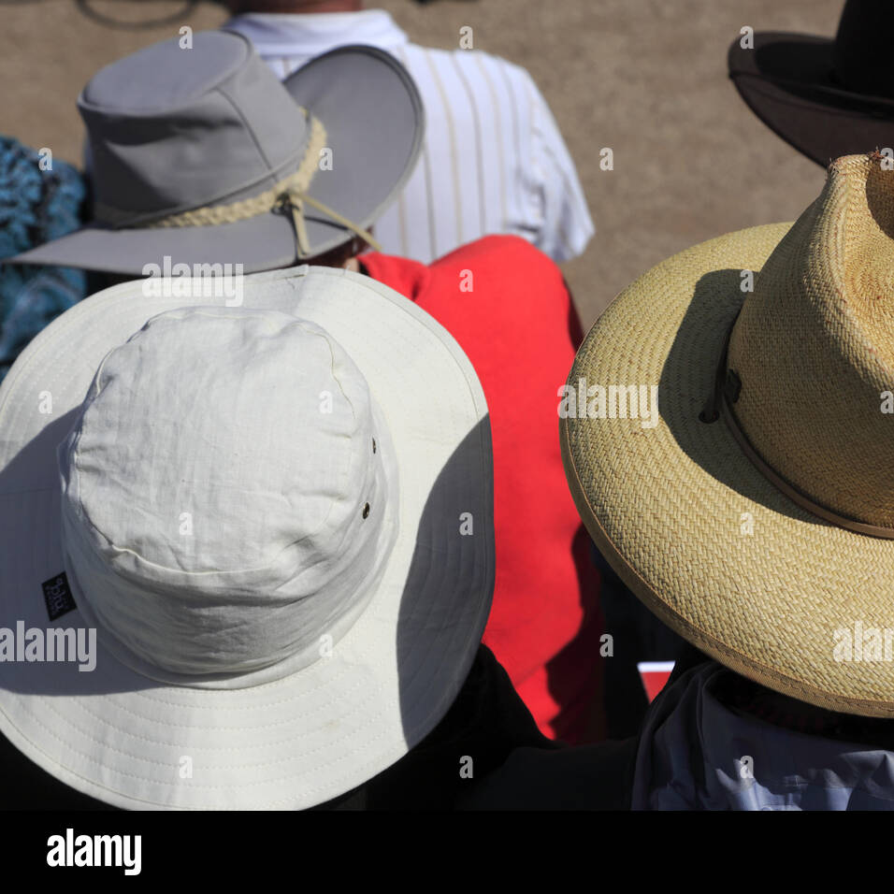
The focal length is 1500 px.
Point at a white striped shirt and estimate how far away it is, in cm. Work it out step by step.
Pixel: (461, 137)
Edges: (246, 13), (584, 243)
Span in pixels = sqrt((584 - 246)^2 + (243 - 13)^2) = 409 px
Physical span ≈ 37.0 cm
Depth = focal length * physical span / span in pixels = 1500 * 37.0 / 409 = 135.7 cm
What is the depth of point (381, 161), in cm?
118.6
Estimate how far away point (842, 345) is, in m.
0.732
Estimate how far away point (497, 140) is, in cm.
137.3
